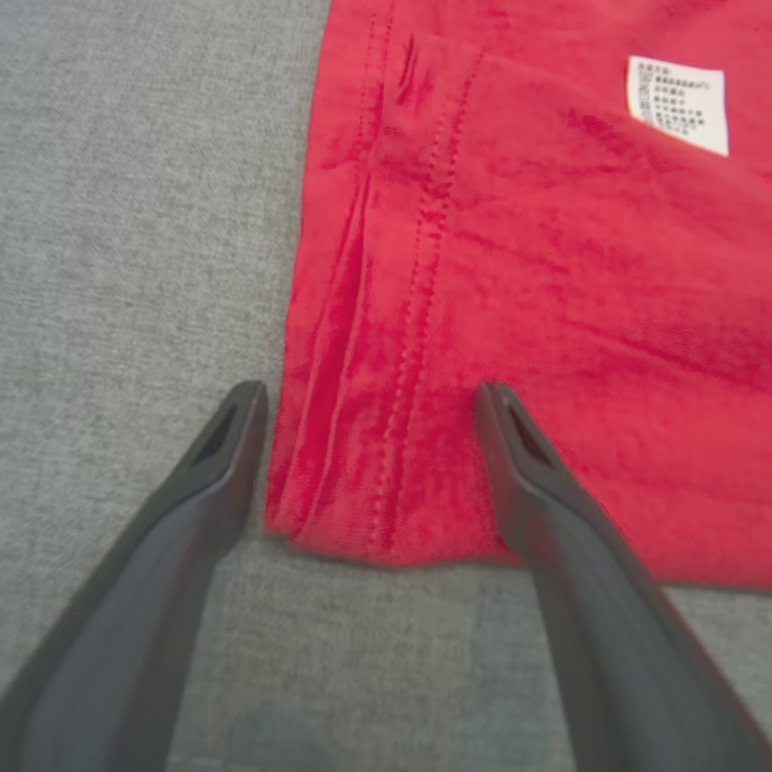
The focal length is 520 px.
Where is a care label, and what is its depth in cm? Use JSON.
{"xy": [678, 90], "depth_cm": 13.7}
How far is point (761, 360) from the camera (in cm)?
11.1
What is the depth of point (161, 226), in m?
0.114
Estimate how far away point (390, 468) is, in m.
0.099
